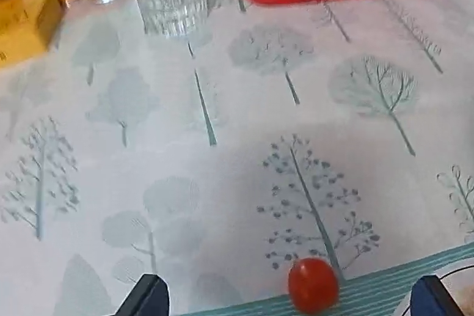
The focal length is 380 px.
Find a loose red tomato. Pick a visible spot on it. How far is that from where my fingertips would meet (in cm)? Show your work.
Where the fingertips would meet: pixel (284, 280), depth ≈ 13.1 cm
Loose red tomato: pixel (313, 285), depth ≈ 22.9 cm
Forward = object depth - fingertip depth = 22.9 - 13.1 = 9.8 cm
Right of the fingertips ≈ 1.8 cm
Down from the fingertips ≈ 3.0 cm
Straight-line distance = √(forward² + right² + down²) = √(9.8² + 1.8² + 3.0²) = 10.4 cm
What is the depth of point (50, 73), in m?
0.351
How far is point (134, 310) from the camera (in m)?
0.093
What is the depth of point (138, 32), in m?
0.385
